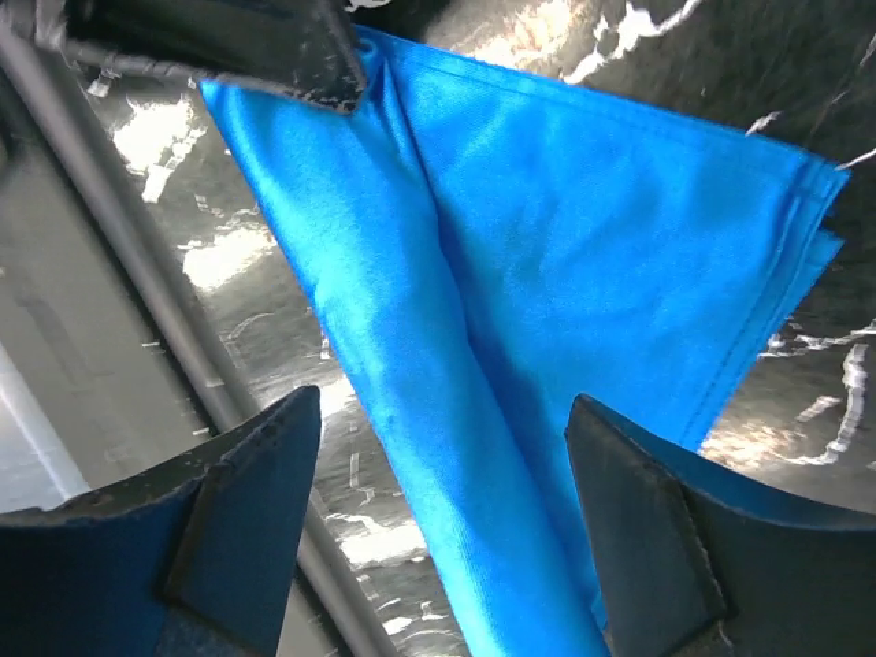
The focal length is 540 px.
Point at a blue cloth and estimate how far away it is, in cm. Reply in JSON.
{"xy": [509, 242], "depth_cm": 17.7}
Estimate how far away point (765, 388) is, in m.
0.16
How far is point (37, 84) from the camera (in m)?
0.24
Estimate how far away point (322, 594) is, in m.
0.27
